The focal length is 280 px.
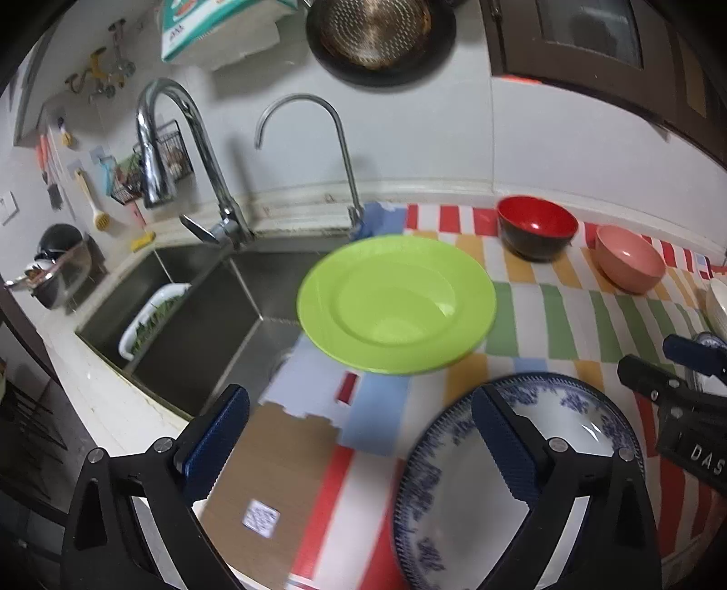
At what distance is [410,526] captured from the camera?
138mm

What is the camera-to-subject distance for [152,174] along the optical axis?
0.725ft

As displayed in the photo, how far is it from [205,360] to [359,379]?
1.230 ft

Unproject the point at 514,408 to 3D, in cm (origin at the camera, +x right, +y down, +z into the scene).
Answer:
(12.0, 7.8, 18.3)

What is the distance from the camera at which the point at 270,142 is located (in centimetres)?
43.1

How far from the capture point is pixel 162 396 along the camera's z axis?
14.46 inches

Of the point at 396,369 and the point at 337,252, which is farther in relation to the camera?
the point at 337,252

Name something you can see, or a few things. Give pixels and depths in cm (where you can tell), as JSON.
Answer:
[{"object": "green plate", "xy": [395, 304], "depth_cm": 28.9}, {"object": "pan", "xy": [381, 36]}, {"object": "steel sink", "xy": [218, 312], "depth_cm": 49.4}]

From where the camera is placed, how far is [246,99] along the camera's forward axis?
370 mm

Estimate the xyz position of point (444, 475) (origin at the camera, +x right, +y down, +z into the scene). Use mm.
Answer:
(58, 115, 161)

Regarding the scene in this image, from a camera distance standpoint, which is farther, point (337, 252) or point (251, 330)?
point (251, 330)

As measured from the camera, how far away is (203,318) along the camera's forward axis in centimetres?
46.0

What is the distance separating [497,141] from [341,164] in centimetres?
26.2

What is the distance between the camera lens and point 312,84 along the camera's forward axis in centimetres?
33.4

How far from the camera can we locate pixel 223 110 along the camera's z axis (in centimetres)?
39.0

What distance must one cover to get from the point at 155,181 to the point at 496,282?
407 millimetres

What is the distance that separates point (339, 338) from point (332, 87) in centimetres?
38.2

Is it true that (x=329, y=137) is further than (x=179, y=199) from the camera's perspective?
No
